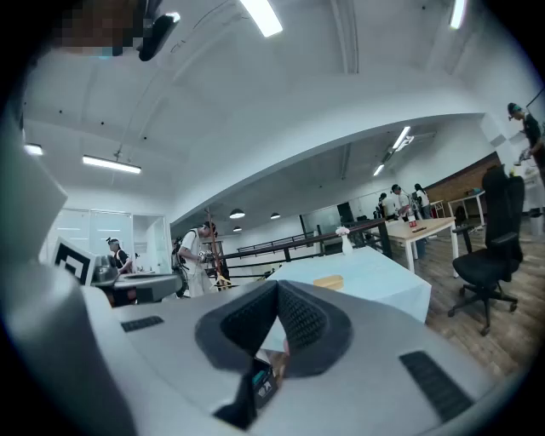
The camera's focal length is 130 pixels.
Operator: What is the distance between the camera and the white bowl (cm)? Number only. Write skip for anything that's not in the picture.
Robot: skip
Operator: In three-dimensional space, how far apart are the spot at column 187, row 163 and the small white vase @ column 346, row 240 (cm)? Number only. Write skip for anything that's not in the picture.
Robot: 389.8
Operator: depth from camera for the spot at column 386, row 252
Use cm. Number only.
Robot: 119.6
